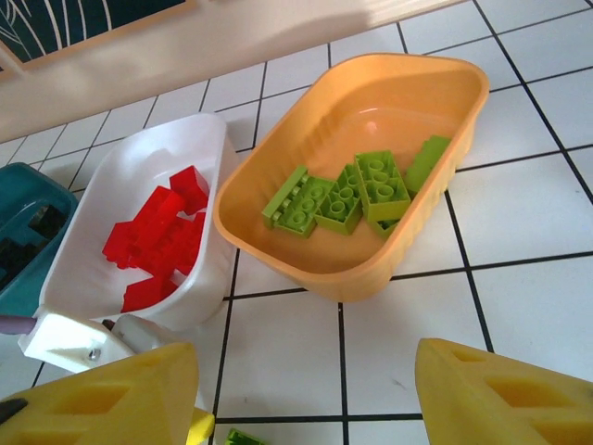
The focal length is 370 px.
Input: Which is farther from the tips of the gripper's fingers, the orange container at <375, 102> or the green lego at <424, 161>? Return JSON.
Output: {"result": "orange container"}
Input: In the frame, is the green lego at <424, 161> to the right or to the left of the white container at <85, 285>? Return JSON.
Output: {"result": "right"}
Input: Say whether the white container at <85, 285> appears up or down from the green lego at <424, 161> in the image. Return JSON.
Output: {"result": "down"}
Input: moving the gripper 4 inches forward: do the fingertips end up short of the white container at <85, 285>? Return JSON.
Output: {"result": true}
